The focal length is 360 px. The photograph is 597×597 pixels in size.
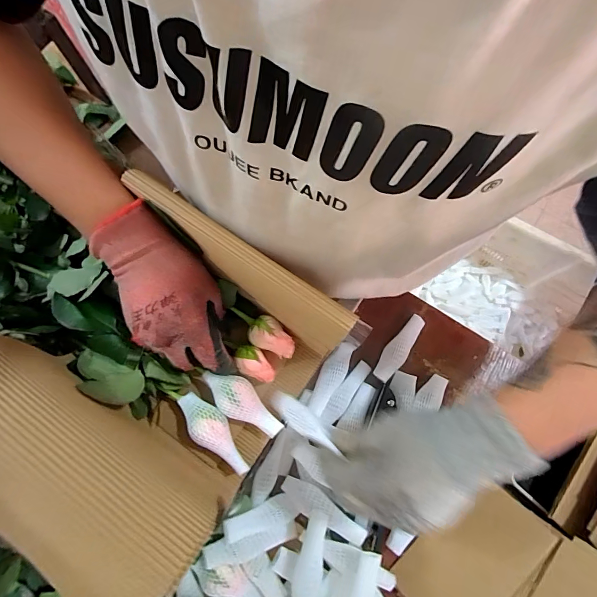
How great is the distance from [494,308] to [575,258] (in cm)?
25.3

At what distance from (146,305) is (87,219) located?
0.260 ft

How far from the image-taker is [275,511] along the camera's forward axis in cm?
35.8

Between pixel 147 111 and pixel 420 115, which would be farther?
pixel 147 111

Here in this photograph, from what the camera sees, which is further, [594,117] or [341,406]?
[341,406]

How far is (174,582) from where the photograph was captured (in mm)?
194

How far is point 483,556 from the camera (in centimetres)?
34.7

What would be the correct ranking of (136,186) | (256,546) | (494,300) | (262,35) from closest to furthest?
(262,35) < (136,186) < (256,546) < (494,300)

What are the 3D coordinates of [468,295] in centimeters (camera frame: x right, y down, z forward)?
(53.3, -0.9, 114.4)

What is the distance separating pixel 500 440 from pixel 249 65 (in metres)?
0.254

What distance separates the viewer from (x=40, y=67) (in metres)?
0.267

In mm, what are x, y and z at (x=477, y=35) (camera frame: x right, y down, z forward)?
(55, -80, 111)

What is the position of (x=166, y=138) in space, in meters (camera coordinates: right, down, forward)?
(-0.085, -0.103, 0.235)

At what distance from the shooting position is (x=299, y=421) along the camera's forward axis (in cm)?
32.3

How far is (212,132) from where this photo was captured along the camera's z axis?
0.672 ft

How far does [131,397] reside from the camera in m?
0.301

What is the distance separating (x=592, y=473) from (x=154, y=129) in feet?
1.568

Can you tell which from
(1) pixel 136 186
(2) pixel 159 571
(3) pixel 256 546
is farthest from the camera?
(3) pixel 256 546

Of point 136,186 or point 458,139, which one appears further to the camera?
point 136,186

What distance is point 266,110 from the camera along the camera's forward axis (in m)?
0.176

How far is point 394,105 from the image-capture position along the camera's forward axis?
0.451 feet

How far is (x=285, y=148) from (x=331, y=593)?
0.374 metres

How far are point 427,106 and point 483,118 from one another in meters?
0.021
